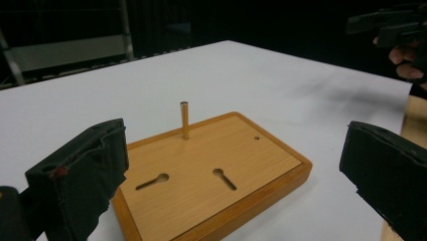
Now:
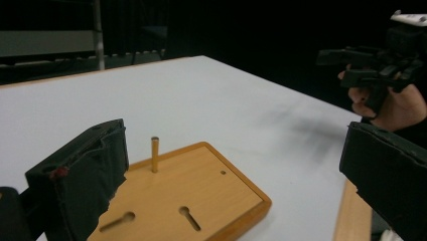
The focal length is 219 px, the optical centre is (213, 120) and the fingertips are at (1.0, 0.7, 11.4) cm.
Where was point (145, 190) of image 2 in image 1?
[177, 154]
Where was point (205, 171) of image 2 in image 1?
[238, 137]
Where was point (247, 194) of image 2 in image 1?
[284, 157]
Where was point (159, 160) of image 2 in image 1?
[190, 128]
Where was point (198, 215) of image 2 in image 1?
[233, 176]
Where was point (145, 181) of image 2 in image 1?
[177, 147]
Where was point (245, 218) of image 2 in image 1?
[283, 179]
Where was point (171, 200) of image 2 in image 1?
[204, 163]
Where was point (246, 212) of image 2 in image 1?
[284, 173]
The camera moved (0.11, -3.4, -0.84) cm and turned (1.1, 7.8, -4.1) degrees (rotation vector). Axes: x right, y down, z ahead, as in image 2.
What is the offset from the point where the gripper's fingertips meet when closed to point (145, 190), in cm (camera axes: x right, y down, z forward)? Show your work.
Match in image 1: (177, 154)
Lens distortion: small
With the camera's turn undone = (177, 154) rotated by (-1.1, -7.8, 4.1) degrees = (143, 156)
Disparity in y = 156 - 190 = -34 px
Pixels from centre = 156 - 120 = 36 px
Depth = (focal length * move down - pixels from centre * move ahead) / disparity = (219 * (-3.4) - 36 * (-0.84)) / (-34) = (-744.6 - (-30.24)) / (-34) = -714.36 / (-34) = 21.0 cm
Right of the camera = (x - centre x) * depth / focal length = (145 - 213) * 21.0 / 219 = -6.5 cm
Down from the camera = (y - centre y) * depth / focal length = (190 - 120) * 21.0 / 219 = 6.7 cm
From the fingertips = (right, down, depth) - fingertips = (-6.5, 6.7, 21.0) - (1.0, 0.7, 11.4) = (-7.5, 6.0, 9.6) cm
If I closed now, would that point be between the fingertips? no
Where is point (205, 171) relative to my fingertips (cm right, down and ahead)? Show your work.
Match in image 1: (238, 137)
Lens distortion: small
With the camera's turn undone = (238, 137) rotated by (-1.1, -7.8, 4.1) degrees = (207, 142)
Disparity in y = 142 - 171 = -29 px
Pixels from centre = 142 - 120 = 22 px
Depth = (focal length * move down - pixels from centre * move ahead) / disparity = (219 * (-3.4) - 22 * (-0.84)) / (-29) = (-744.6 - (-18.48)) / (-29) = -726.12 / (-29) = 25.0 cm
Right of the camera = (x - centre x) * depth / focal length = (205 - 213) * 25.0 / 219 = -0.9 cm
Down from the camera = (y - centre y) * depth / focal length = (171 - 120) * 25.0 / 219 = 5.8 cm
From the fingertips = (right, down, depth) - fingertips = (-0.9, 5.8, 25.0) - (1.0, 0.7, 11.4) = (-1.9, 5.1, 13.6) cm
If I closed now, would that point be between the fingertips? no
